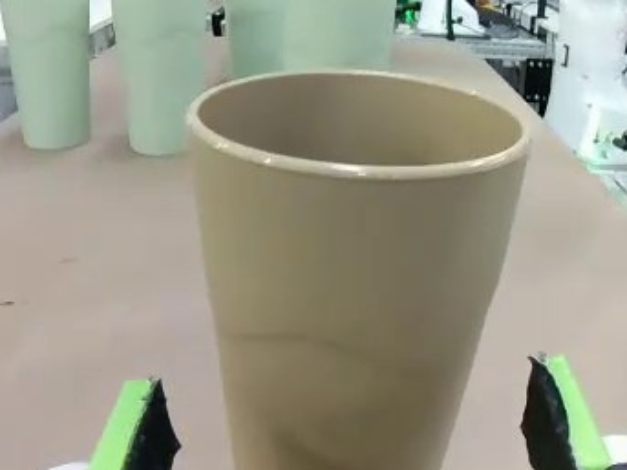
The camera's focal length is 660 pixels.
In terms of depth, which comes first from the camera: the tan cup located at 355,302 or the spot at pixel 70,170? The tan cup located at 355,302
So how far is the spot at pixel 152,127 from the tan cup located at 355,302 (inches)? 18.0 inches
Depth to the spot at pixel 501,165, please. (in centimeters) 13.9 centimeters
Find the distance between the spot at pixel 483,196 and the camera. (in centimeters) 14.0 centimeters
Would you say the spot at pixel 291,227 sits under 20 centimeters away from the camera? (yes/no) Yes
